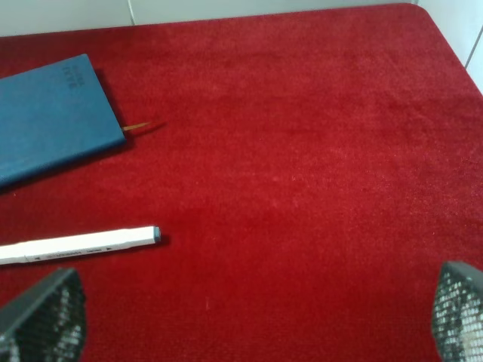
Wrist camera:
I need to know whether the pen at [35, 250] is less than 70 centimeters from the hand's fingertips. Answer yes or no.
Yes
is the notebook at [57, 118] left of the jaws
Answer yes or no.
Yes
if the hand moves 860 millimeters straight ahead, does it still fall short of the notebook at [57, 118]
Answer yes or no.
No
